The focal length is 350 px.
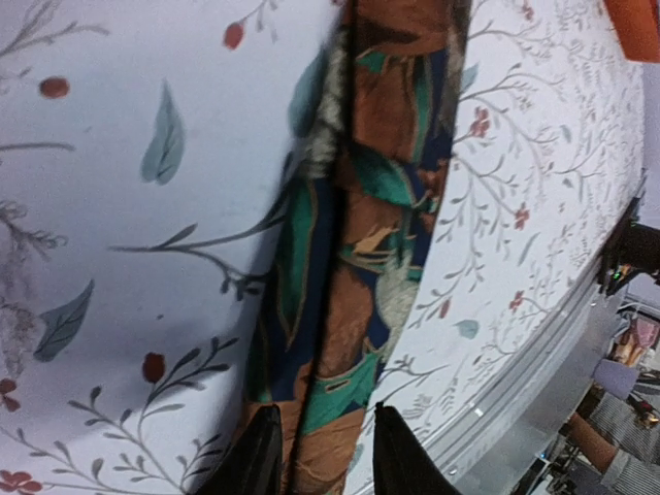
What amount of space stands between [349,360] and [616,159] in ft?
1.277

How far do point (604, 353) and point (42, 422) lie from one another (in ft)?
3.056

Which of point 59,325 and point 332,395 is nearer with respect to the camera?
point 59,325

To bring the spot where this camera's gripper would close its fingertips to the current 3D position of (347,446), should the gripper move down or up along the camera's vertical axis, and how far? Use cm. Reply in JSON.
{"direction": "down", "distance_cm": 3.9}

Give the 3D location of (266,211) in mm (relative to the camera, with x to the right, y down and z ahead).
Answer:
(-18, -9, 103)

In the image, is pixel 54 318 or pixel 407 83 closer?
pixel 54 318

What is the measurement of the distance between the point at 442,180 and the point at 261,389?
0.099m

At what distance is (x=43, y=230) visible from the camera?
0.230 feet

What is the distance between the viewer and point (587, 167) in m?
0.241

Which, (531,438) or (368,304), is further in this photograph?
(531,438)

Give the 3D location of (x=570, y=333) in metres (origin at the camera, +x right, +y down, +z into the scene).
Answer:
(0.279, 0.104, 0.327)

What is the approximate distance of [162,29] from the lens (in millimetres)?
72

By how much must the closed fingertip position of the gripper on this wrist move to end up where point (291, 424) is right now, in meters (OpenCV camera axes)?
(-0.014, 0.017, 0.027)

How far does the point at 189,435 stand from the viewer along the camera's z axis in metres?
0.108

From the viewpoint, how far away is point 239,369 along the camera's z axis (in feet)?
0.369

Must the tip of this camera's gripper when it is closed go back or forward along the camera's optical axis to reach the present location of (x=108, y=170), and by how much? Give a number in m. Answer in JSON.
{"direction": "back", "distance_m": 0.018}

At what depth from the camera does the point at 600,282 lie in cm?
34.7

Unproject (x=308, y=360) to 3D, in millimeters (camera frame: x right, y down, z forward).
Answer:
(-6, 40, 116)

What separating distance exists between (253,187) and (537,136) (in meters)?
0.174

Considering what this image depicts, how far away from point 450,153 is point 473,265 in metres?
0.069

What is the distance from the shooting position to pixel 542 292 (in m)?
0.240

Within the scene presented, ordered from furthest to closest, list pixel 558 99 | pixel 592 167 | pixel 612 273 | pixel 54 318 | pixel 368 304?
1. pixel 612 273
2. pixel 592 167
3. pixel 558 99
4. pixel 368 304
5. pixel 54 318

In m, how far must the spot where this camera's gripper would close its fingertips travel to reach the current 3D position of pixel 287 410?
0.028

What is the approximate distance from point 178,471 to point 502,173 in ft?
0.666

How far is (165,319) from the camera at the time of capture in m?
0.095

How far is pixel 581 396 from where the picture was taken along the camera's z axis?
0.600 m

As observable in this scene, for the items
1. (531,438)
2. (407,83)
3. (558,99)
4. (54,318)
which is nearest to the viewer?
(54,318)
